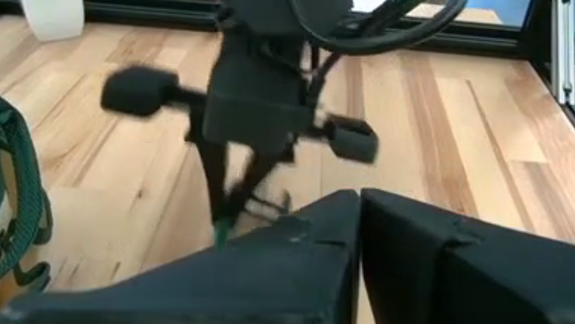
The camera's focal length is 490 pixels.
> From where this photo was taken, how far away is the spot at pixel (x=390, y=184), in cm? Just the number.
43.2
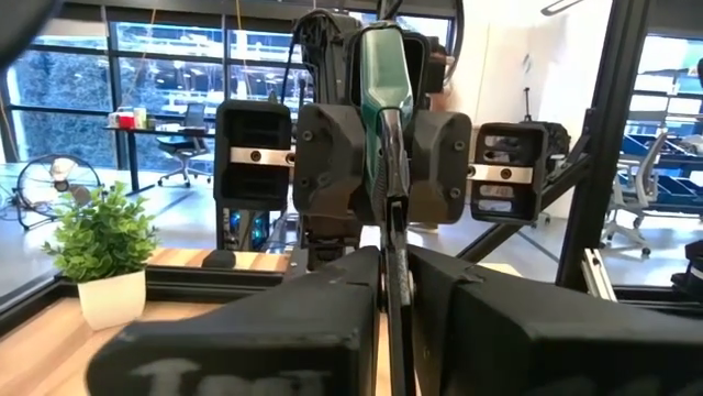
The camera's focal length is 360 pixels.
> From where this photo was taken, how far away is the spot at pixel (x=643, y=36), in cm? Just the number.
44.5
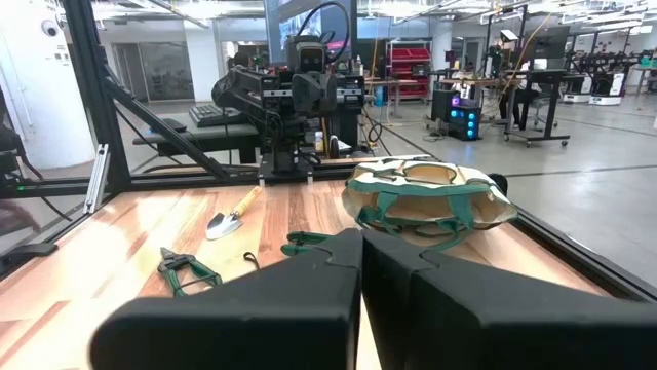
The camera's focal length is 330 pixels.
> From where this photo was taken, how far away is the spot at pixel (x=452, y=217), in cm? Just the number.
45.6
